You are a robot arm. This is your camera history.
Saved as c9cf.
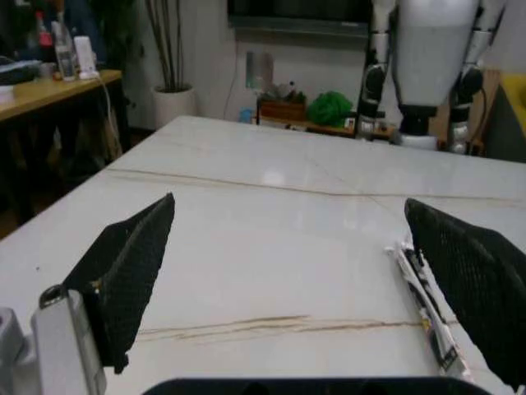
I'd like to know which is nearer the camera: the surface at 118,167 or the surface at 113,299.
the surface at 113,299
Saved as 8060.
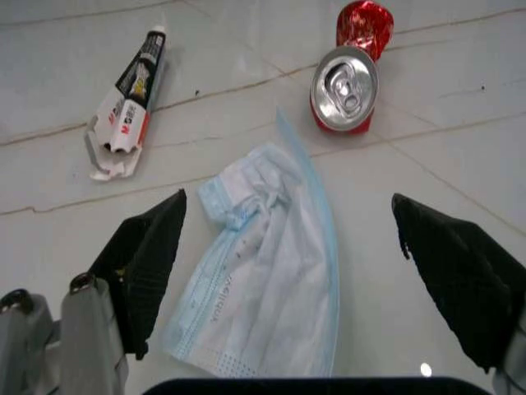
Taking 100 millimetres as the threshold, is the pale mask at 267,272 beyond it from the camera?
yes
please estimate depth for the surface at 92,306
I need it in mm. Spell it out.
sixty-nine millimetres
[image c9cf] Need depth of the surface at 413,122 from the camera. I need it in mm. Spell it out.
eight hundred ninety-two millimetres
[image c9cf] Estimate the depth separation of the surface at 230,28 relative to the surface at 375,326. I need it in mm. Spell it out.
two thousand nineteen millimetres
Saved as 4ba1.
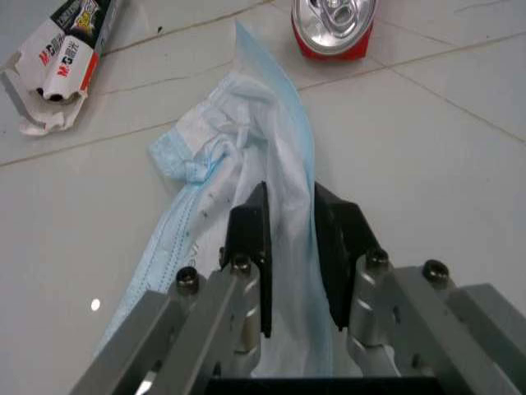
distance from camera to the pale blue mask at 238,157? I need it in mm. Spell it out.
one hundred forty-six millimetres
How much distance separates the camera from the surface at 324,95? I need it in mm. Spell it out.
one hundred seventy-seven millimetres
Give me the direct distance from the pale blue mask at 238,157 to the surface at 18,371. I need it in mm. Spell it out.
one hundred twenty-three millimetres
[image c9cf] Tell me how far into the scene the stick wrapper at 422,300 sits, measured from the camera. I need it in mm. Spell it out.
three hundred sixty-five millimetres
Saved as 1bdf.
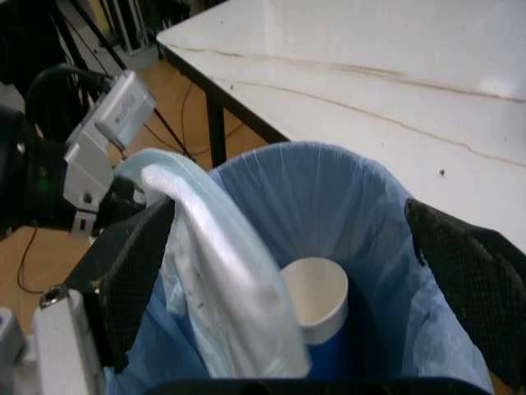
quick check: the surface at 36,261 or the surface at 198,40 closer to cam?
the surface at 198,40
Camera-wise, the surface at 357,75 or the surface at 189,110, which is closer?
the surface at 357,75
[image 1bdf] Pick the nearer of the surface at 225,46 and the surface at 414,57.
the surface at 414,57
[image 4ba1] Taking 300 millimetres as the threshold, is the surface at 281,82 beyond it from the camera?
no
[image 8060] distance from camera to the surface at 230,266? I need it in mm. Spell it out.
one hundred seventy-nine millimetres
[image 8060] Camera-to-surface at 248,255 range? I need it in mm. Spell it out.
one hundred eighty-one millimetres
